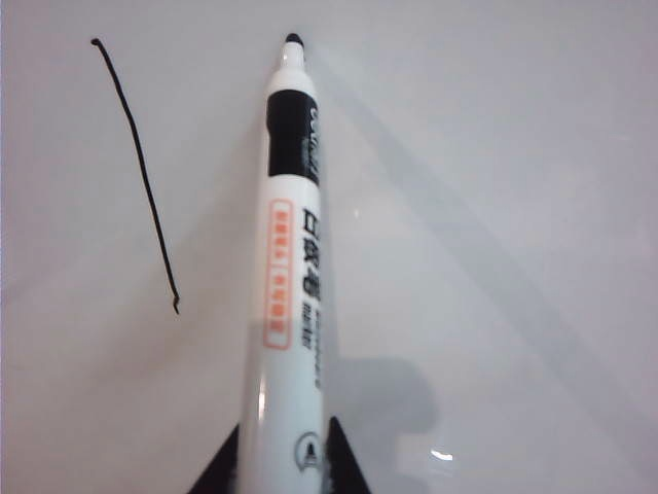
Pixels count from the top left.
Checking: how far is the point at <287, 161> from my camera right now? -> About 4.3 in.
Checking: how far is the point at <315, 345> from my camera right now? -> About 3.6 in.
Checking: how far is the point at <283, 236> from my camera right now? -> About 3.9 in.
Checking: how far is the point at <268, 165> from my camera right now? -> About 4.4 in.
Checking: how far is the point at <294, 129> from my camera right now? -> About 4.6 in.
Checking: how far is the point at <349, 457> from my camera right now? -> About 3.2 in.
